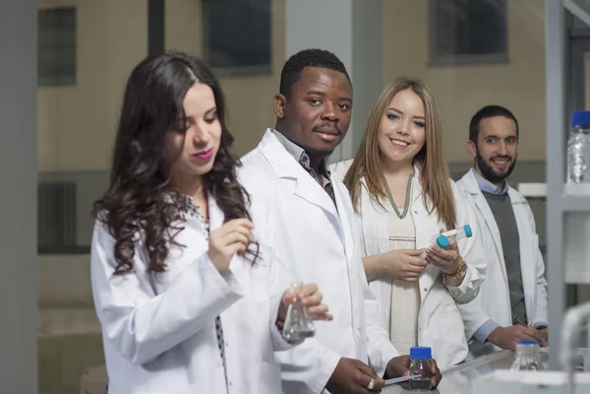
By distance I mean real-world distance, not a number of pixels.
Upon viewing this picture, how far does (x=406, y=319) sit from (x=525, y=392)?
57.8 inches

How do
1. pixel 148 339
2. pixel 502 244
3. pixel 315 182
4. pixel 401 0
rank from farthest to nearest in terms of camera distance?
1. pixel 401 0
2. pixel 502 244
3. pixel 315 182
4. pixel 148 339

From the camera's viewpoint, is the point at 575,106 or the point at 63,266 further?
the point at 63,266

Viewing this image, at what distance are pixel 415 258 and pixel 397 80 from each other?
0.67 metres

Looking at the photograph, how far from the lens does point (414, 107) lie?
3.17 m

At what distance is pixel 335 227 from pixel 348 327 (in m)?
0.28

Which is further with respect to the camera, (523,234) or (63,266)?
(63,266)

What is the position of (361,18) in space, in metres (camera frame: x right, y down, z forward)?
(0.32, -0.86, 4.47)

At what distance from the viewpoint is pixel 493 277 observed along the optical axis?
3.81m

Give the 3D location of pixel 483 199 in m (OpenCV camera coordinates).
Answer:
(0.81, 0.01, 4.02)

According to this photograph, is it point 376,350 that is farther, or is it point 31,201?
point 31,201

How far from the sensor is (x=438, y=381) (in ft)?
7.58

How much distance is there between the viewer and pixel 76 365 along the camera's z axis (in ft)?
18.8

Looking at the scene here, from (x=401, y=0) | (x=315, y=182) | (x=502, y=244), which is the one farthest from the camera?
(x=401, y=0)

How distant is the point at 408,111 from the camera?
3166 mm

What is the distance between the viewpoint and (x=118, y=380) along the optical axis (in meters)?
1.88

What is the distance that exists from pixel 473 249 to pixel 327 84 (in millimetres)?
868

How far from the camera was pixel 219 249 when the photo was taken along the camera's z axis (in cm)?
176

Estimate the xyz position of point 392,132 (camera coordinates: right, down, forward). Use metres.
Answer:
(0.33, -0.22, 3.13)

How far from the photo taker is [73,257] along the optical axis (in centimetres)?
580

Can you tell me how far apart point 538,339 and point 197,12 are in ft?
12.9

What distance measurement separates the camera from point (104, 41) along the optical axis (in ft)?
19.9

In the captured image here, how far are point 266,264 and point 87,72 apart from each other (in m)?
4.21
